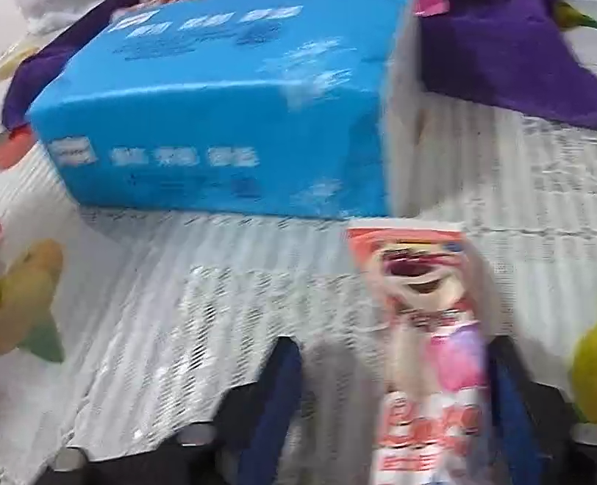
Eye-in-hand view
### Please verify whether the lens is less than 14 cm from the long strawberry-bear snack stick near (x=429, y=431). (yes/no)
Yes

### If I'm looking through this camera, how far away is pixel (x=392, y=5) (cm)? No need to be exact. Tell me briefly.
From the viewpoint of this photo, pixel (x=392, y=5) is 15 cm away.

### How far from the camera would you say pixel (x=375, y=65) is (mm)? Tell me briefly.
The camera is separated from pixel (x=375, y=65) by 124 mm.

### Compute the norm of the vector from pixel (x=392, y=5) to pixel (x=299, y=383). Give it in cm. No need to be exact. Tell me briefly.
Pixel (x=392, y=5) and pixel (x=299, y=383) sit about 13 cm from each other.

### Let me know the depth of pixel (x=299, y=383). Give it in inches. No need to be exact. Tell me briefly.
The camera is separated from pixel (x=299, y=383) by 5 in.

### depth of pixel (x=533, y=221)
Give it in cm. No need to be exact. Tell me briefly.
From where the picture was taken, pixel (x=533, y=221) is about 14 cm away.

